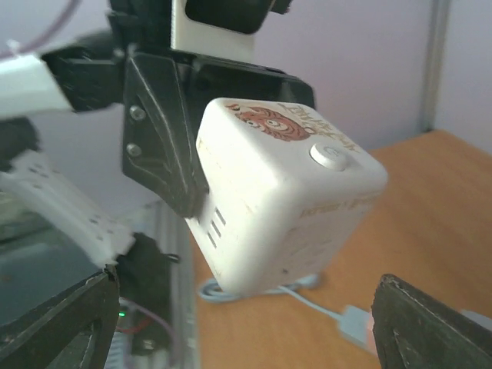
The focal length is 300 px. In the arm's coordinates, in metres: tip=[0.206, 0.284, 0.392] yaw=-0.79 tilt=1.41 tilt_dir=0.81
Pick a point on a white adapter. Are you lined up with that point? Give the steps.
White adapter: pixel (293, 184)
Spot straight below the gripper: below the picture
Error right in the picture: about 0.020 m
Error up in the picture: about 0.009 m
Picture right, in the arm's axes = (cos(yaw), sin(yaw)) = (cos(-0.79), sin(-0.79)) = (0.704, -0.710)
Picture up, in the arm's axes = (-sin(yaw), cos(yaw)) = (0.710, 0.704)
Move = error right * picture right + error up * picture up = 0.020 * (0.704, -0.710) + 0.009 * (0.710, 0.704) = (0.020, -0.008) m
Target = tip + move = (0.206, 0.284) + (0.020, -0.008) = (0.226, 0.276) m
Distance to move = sqrt(0.020^2 + (-0.008)^2) = 0.022 m
Lined up (within 0.02 m)? 0.022 >= 0.02, so no
